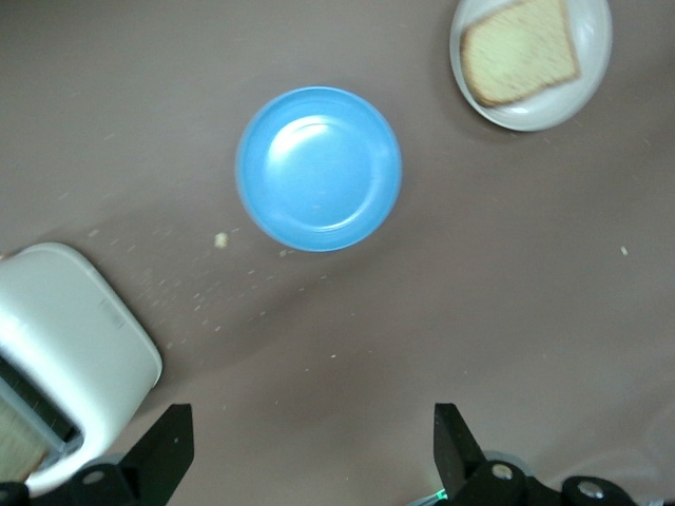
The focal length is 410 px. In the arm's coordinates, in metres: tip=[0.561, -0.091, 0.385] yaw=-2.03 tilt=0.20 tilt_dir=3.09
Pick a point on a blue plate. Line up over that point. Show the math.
Blue plate: pixel (317, 155)
Spot straight below the gripper: (309, 226)
Error right in the picture ≈ 0.015 m
Error up in the picture ≈ 0.090 m
Picture right, in the arm's axes = (cos(yaw), sin(yaw)) = (cos(-2.03), sin(-2.03)) = (-0.443, -0.896)
Picture up, in the arm's axes = (-sin(yaw), cos(yaw)) = (0.896, -0.443)
Move = error right * picture right + error up * picture up = 0.015 * (-0.443, -0.896) + 0.090 * (0.896, -0.443) = (0.074, -0.053) m
Goal = tip + move = (0.561, -0.091) + (0.074, -0.053) = (0.635, -0.144) m
Distance to move = sqrt(0.074^2 + (-0.053)^2) = 0.091 m
Already lined up (within 0.02 m)? 0.091 >= 0.02, so no
